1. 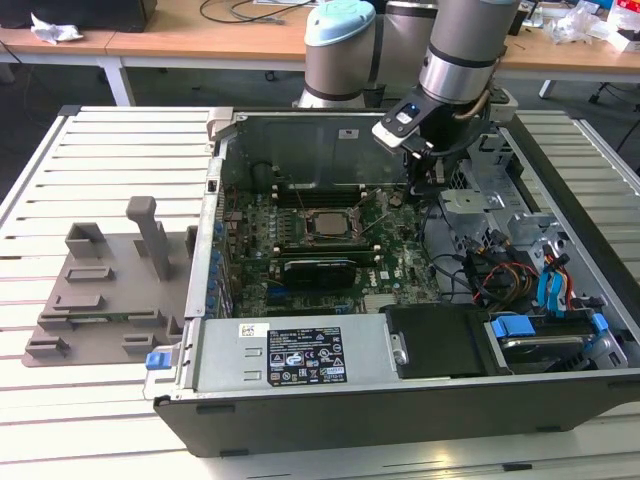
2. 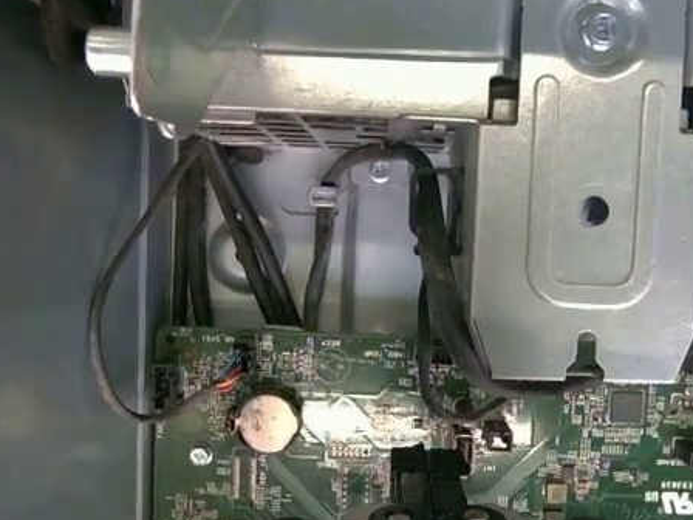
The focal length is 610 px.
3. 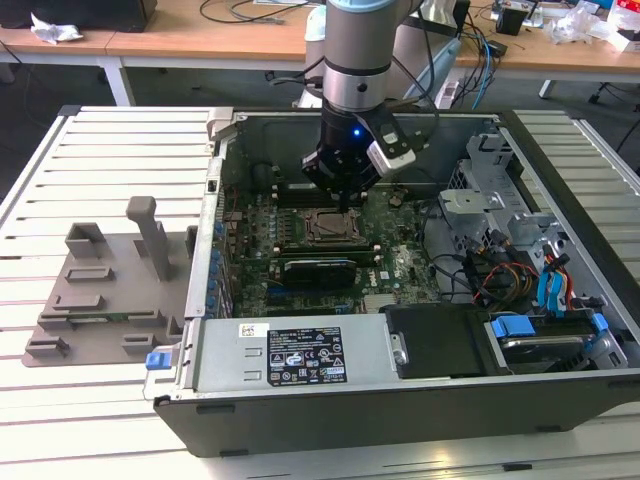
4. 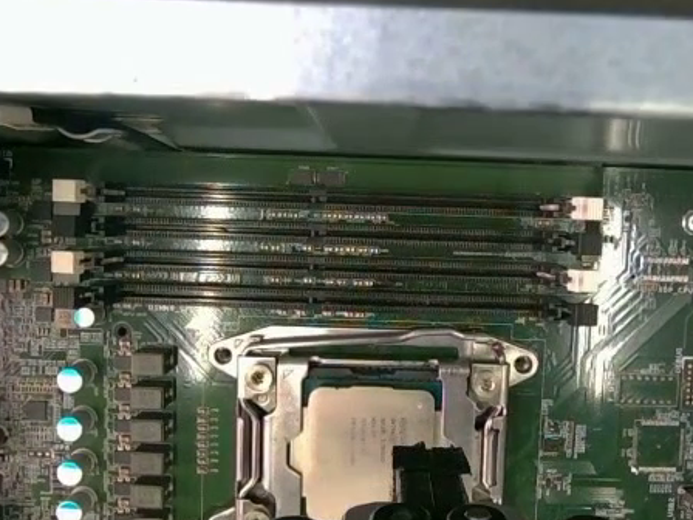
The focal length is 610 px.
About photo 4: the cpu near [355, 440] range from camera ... 19.1 cm
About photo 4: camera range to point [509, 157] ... 18.3 cm
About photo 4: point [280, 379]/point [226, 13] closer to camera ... point [226, 13]
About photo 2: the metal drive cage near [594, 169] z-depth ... 12.1 cm
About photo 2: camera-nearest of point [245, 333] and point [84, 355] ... point [84, 355]
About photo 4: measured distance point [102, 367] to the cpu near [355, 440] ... 8.4 cm
